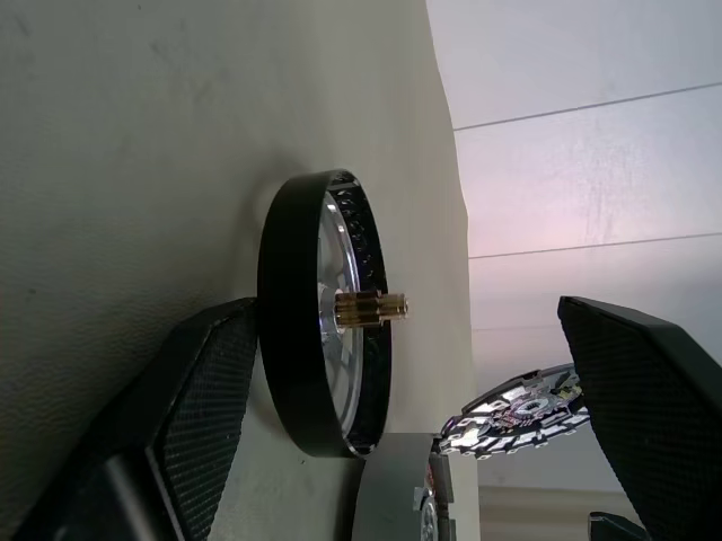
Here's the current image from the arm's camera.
Query: If you measured straight from the point at <271, 52> to the point at <128, 53> with a ruler, what would you get?
a. 12.0 centimetres
b. 6.4 centimetres
Result: b. 6.4 centimetres
Query: Where along the depth axis is the point at <128, 53>, counting from the camera?
a. 3.9 centimetres
b. 8.5 centimetres
Result: b. 8.5 centimetres
Query: I'm trying to figure out if the point at <138, 201> or the point at <317, 131> is closer to the camera. Which?
a. the point at <138, 201>
b. the point at <317, 131>
Result: a. the point at <138, 201>
Query: Looking at this photo, would you say the point at <155, 219> is nearer to the camera than the point at <349, 192>?
a. Yes
b. No
Result: a. Yes
Query: Would you say the point at <271, 52> is behind the point at <71, 370>, depth-wise, from the camera's view?
a. Yes
b. No
Result: a. Yes
Query: What is the true 3D distance from the point at <155, 219> to the point at <317, 131>?
a. 15.5 centimetres
b. 9.9 centimetres
c. 6.3 centimetres
Result: b. 9.9 centimetres
Query: Estimate the real-world distance between the point at <349, 192> and the point at <138, 201>.
a. 8.4 centimetres
b. 3.7 centimetres
c. 12.6 centimetres
d. 5.5 centimetres
Result: a. 8.4 centimetres
